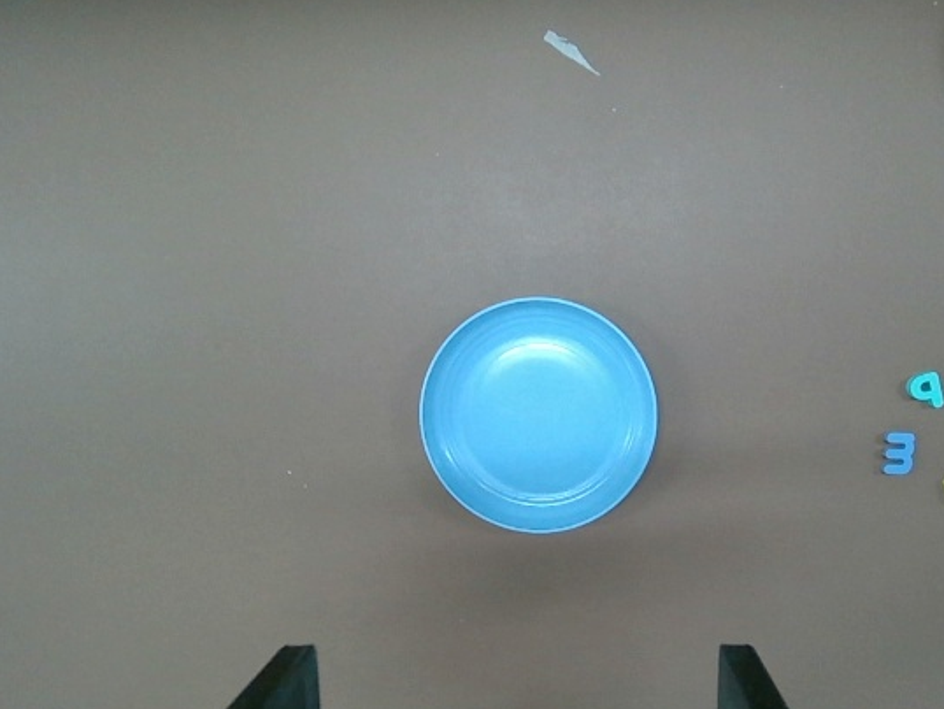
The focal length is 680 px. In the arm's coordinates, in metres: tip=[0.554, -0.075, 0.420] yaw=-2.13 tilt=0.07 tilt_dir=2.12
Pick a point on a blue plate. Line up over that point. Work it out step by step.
Blue plate: pixel (536, 392)
Where the gripper would land: (567, 403)
Gap right in the image ≈ -0.026 m
Gap up in the image ≈ 0.010 m
Image right, in the arm's axes = (cos(yaw), sin(yaw)) = (cos(-2.13), sin(-2.13)) = (-0.531, -0.848)
Image up, in the arm's axes = (-sin(yaw), cos(yaw)) = (0.848, -0.531)
Move = gap right · image right + gap up · image up = -0.026 · (-0.531, -0.848) + 0.010 · (0.848, -0.531) = (0.022, 0.017) m
New position = tip + move = (0.554, -0.075) + (0.022, 0.017) = (0.576, -0.058) m
Length of the move = √(0.022² + 0.017²) = 0.028 m
Lined up before the move (within 0.02 m)? 0.028 ≥ 0.02, so no
